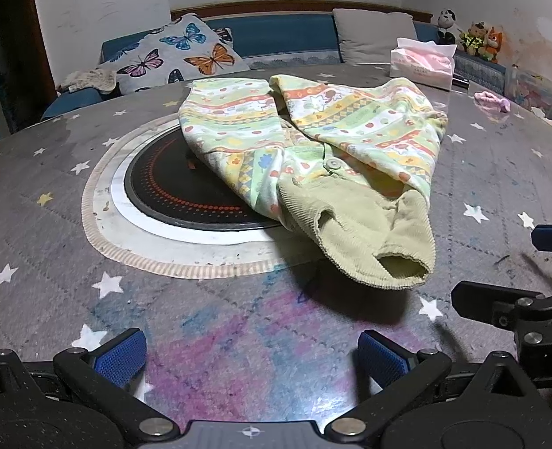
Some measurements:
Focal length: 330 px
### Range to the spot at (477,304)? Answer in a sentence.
Judging by eye, the spot at (477,304) is 13.5 centimeters from the camera.

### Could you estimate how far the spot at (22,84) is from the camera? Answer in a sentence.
The spot at (22,84) lies at roughly 252.5 centimeters from the camera.

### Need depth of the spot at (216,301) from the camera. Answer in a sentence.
Looking through the camera, the spot at (216,301) is about 18.0 centimeters away.

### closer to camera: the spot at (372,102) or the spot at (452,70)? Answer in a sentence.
Between the spot at (372,102) and the spot at (452,70), the lens is nearest to the spot at (372,102).

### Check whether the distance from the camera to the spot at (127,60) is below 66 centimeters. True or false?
False.

